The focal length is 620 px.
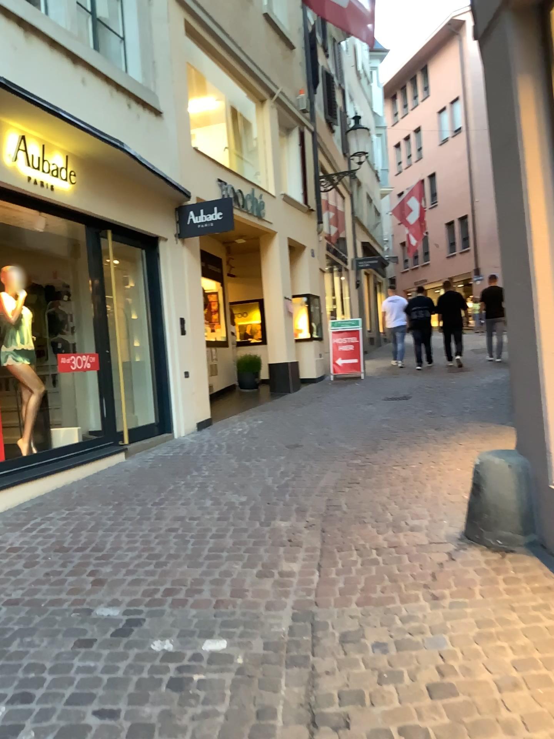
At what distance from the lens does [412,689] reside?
6.74ft

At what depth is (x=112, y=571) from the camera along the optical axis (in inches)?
126

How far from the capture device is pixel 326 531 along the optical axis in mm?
3584

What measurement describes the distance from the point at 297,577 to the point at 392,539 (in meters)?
0.63

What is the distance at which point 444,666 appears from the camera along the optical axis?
7.08ft

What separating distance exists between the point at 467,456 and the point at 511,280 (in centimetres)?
213

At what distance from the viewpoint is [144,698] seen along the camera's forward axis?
6.86 feet

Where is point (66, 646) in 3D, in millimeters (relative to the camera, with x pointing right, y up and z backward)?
(-835, -1137, -2465)

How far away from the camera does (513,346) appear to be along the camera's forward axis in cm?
318

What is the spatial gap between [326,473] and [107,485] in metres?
1.72

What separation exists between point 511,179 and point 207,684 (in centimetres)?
257

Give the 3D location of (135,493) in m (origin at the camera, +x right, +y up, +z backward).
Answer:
(-1.04, -0.98, -4.57)

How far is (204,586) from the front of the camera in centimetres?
298

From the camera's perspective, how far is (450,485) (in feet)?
13.7

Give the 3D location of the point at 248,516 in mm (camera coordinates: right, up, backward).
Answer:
(-175, -987, -3928)

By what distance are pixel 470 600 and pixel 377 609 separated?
15.3 inches

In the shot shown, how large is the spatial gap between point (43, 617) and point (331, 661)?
4.32ft

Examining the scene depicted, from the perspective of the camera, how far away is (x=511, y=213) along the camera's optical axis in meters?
3.00
